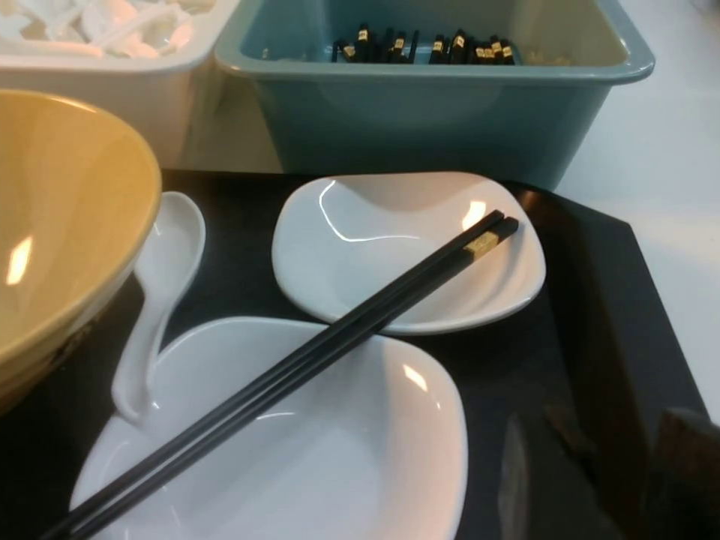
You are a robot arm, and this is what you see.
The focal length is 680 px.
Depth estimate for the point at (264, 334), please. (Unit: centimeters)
28.4 centimeters
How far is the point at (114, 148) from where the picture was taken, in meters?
0.302 meters
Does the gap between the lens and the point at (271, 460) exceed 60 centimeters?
nope
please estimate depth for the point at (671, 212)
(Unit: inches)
15.7 inches
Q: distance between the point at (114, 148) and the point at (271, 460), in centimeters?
15.3 centimeters
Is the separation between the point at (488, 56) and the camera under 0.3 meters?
nope
